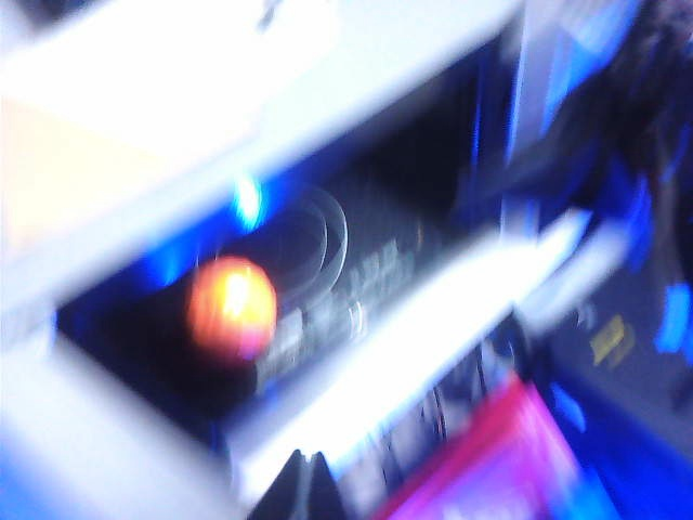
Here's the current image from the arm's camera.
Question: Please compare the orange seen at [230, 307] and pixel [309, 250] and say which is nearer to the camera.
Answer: Looking at the orange seen at [230, 307] and pixel [309, 250], what sits nearer the lens is the orange seen at [230, 307].

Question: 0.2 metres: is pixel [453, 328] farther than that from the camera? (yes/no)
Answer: Yes

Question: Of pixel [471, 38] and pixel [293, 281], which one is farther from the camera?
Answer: Of pixel [293, 281] and pixel [471, 38], the one with the larger depth is pixel [293, 281].

